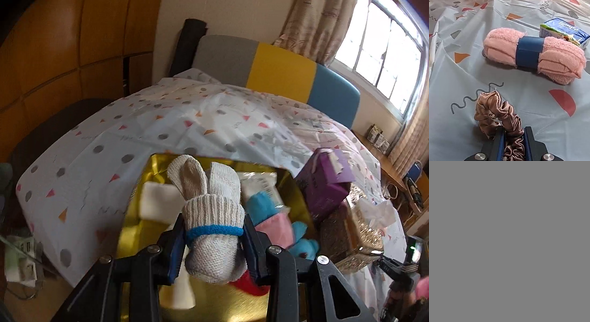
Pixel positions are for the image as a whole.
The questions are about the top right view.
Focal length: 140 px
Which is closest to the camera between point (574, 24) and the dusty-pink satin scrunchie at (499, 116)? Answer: The dusty-pink satin scrunchie at (499, 116)
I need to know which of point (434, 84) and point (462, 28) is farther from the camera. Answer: Point (462, 28)
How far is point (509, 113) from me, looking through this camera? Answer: 10.2 cm
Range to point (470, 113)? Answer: 13.7 cm
